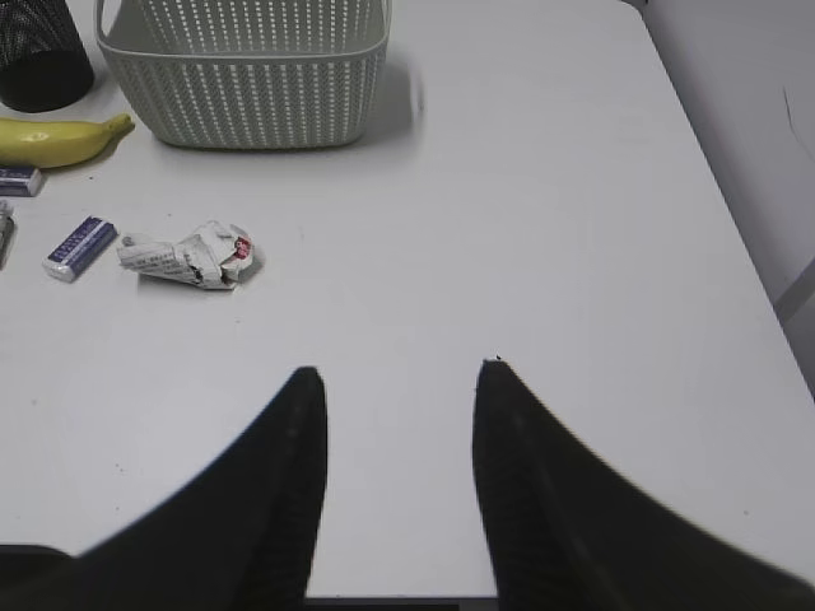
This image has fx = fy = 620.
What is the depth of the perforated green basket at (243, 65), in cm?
43.3
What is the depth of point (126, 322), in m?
0.40
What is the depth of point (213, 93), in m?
0.44
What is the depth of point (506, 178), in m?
0.49
